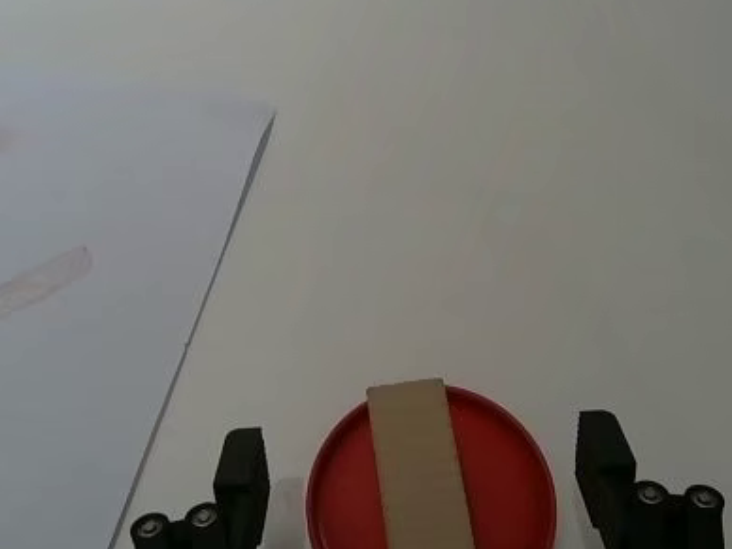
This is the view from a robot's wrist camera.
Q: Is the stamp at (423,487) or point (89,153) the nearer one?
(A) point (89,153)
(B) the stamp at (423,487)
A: B
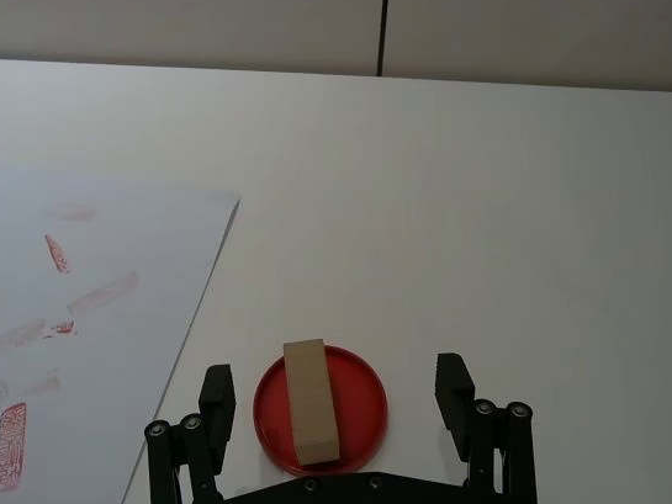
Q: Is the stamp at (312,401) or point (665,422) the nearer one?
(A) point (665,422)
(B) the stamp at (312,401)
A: B
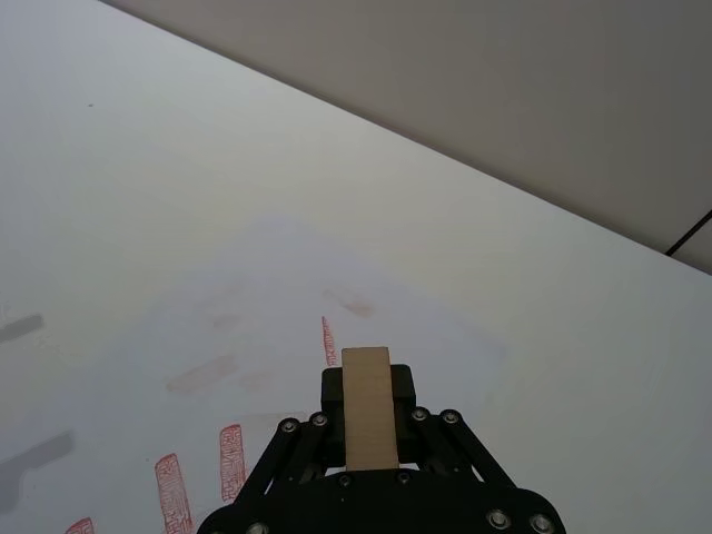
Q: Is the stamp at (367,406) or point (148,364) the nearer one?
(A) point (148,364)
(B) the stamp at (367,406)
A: B
